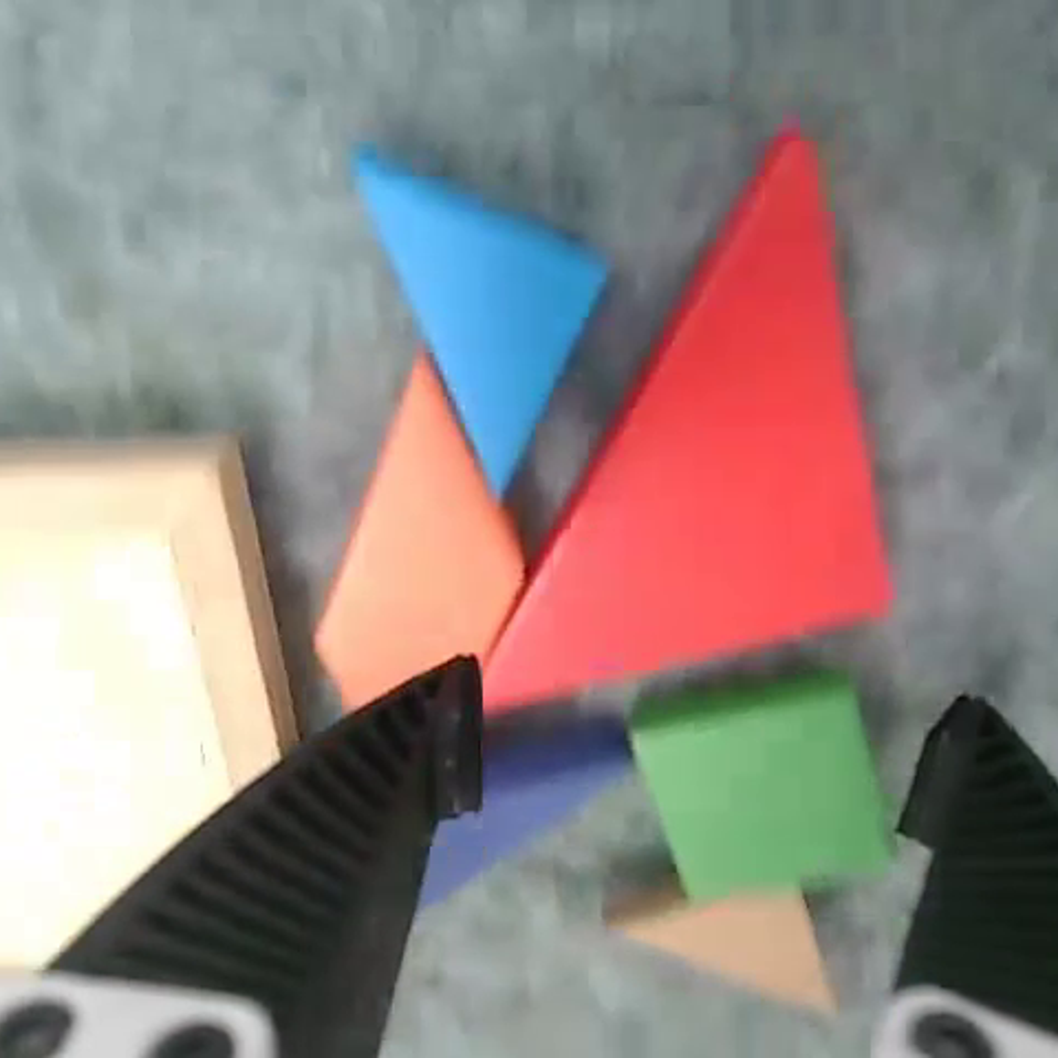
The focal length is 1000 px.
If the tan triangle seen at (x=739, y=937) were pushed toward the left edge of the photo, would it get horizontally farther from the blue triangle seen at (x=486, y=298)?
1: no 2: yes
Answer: 1: no
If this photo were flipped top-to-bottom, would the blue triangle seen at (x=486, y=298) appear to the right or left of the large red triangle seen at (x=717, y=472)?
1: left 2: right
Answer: 1: left
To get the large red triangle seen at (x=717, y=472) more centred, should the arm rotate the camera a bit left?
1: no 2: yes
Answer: 1: no
